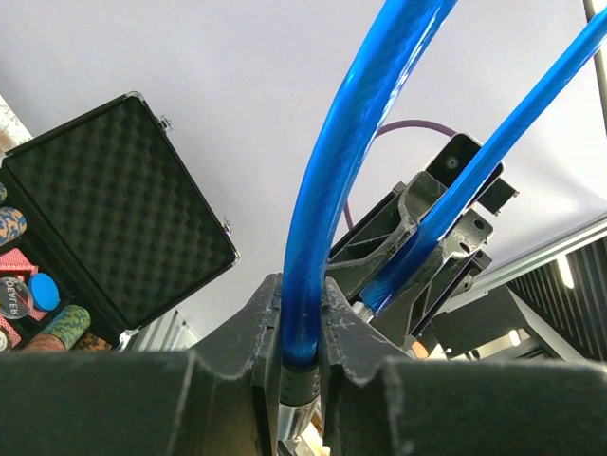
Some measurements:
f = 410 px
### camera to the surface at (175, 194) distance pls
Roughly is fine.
63 cm

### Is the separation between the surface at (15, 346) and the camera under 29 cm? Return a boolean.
false

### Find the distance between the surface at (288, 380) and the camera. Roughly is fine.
13 cm

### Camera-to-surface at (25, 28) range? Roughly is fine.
67 cm

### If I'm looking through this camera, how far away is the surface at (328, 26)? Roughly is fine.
69 cm

